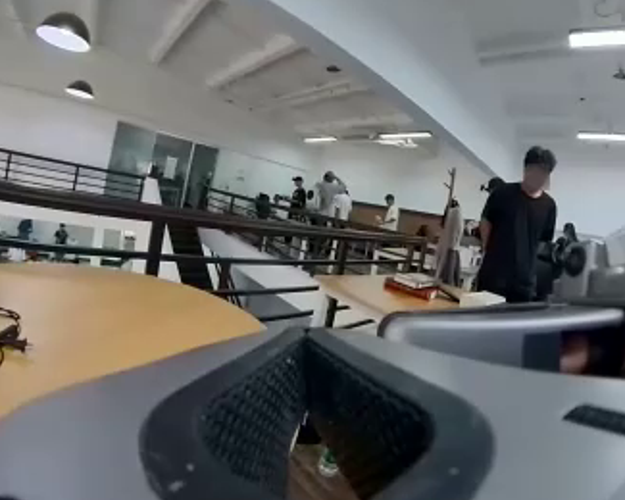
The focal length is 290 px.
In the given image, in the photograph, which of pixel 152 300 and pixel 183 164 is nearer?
pixel 152 300

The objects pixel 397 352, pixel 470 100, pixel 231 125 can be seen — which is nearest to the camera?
pixel 397 352

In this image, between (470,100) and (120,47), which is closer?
(470,100)

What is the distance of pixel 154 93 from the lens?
482.8cm

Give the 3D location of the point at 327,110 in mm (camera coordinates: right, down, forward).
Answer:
(353, -2912, 5625)

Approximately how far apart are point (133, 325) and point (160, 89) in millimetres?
6030

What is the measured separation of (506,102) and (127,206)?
208.20 inches

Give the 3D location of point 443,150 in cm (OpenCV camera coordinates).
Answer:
(277.7, -199.0, 559.0)

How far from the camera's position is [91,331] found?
58.1 centimetres

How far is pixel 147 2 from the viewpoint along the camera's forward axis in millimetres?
2861

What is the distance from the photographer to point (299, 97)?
5.046 meters

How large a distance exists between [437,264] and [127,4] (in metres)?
5.395

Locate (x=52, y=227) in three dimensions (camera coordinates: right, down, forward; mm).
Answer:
(-4938, -206, 4397)

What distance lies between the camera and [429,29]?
2192 millimetres

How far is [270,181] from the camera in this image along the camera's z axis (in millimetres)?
6146

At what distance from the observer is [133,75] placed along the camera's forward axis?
4.431 metres

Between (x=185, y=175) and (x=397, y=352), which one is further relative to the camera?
(x=185, y=175)

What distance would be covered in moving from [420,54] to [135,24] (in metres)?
4.516

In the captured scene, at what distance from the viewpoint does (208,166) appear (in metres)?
5.942

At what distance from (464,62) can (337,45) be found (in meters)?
2.228

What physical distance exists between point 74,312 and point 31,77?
586.9 centimetres

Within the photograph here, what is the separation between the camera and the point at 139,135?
515.9 cm

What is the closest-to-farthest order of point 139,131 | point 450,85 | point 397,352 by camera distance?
1. point 397,352
2. point 450,85
3. point 139,131
